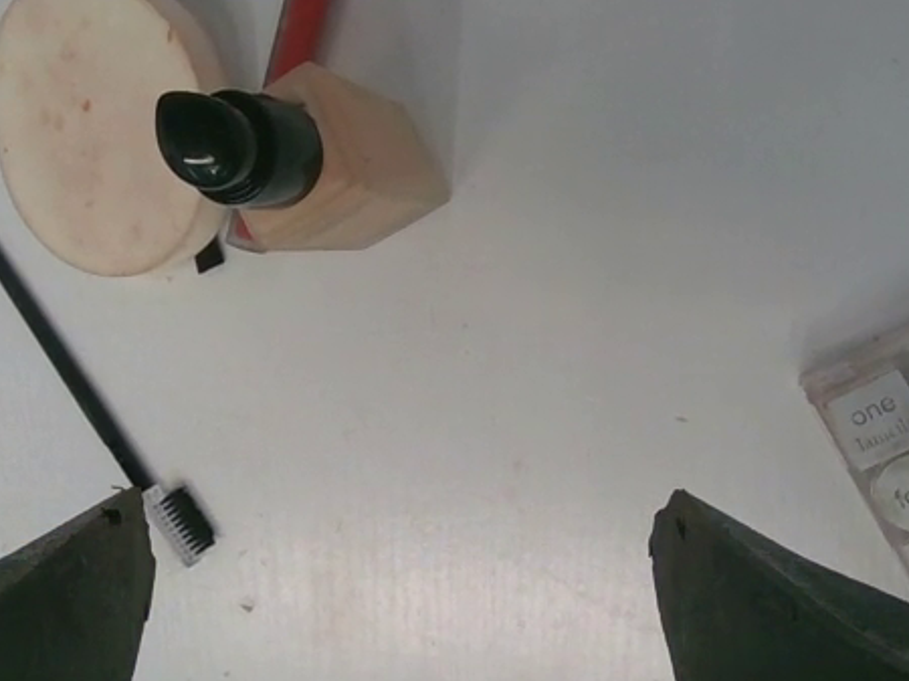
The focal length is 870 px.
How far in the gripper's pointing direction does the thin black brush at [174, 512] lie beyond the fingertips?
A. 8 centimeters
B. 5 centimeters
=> A
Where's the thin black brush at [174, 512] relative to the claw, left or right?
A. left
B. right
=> A
